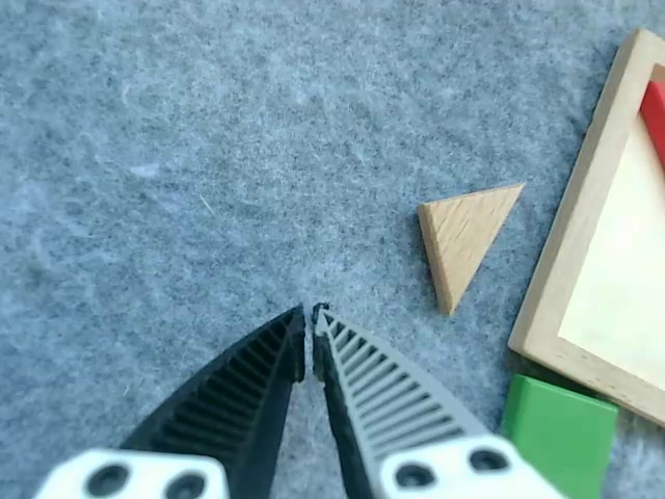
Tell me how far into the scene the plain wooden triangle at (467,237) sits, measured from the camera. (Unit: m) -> 0.14
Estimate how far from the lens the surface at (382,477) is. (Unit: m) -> 0.07
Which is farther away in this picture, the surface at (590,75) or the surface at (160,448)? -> surface at (590,75)
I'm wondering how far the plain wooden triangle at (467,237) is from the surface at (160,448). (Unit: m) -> 0.10
